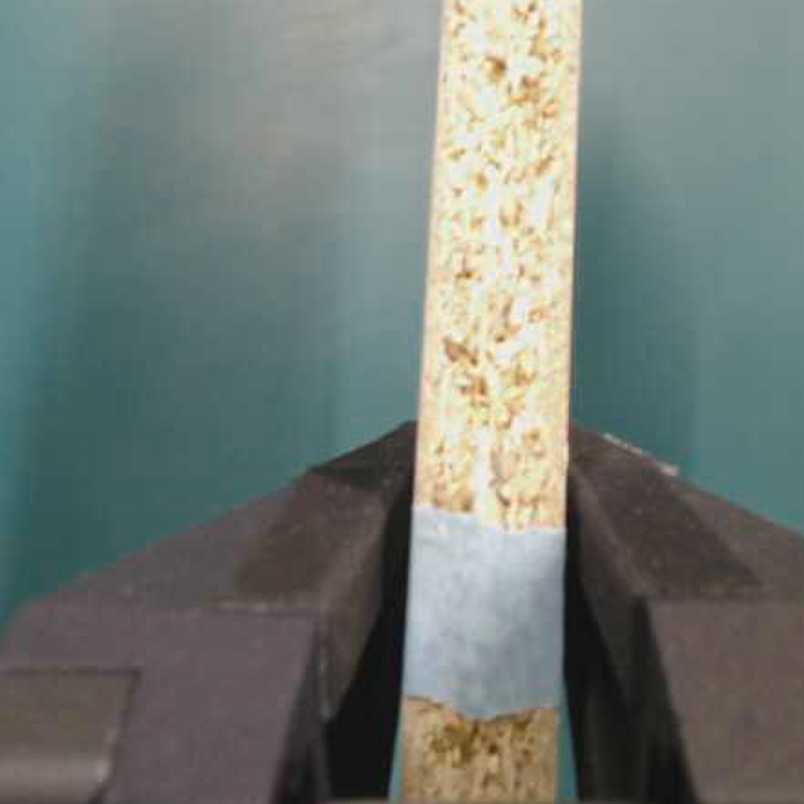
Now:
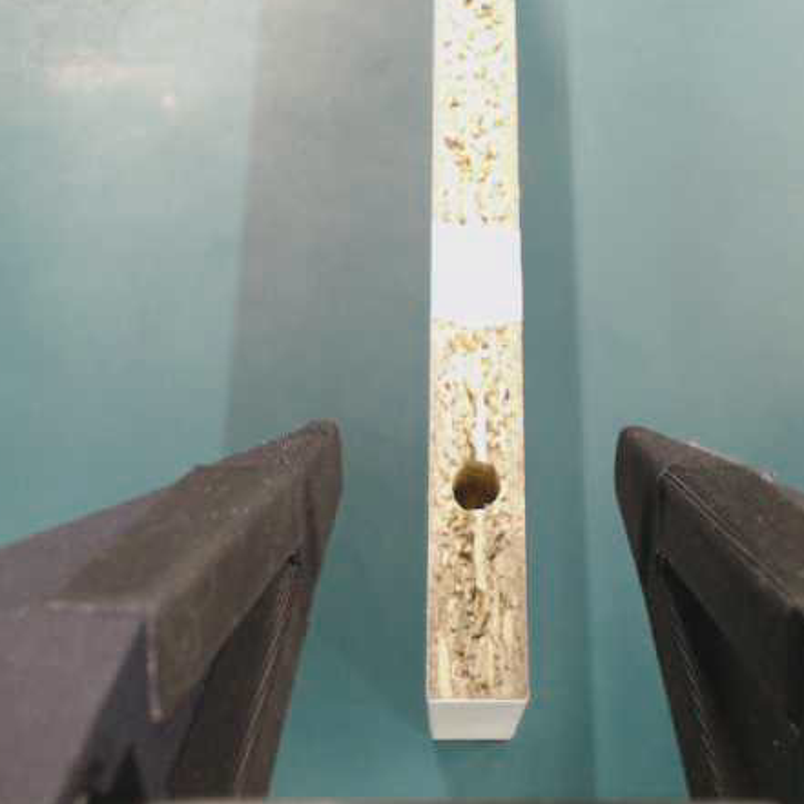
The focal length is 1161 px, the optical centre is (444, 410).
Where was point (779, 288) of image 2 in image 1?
out of view
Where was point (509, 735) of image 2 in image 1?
out of view
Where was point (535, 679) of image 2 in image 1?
out of view
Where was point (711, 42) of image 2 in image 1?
out of view
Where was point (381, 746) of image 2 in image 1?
out of view
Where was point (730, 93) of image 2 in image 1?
out of view
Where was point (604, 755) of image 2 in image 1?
out of view
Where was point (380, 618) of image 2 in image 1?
out of view
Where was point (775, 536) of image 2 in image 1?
on the gripper
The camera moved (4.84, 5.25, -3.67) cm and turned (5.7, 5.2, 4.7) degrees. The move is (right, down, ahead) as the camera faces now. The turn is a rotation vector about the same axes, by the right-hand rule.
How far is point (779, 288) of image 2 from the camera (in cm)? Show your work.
Match in image 1: out of view, so can't triangulate
Estimated depth: about 23.9 cm
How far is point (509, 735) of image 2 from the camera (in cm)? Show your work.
Match in image 1: out of view, so can't triangulate
Estimated depth: about 19.4 cm
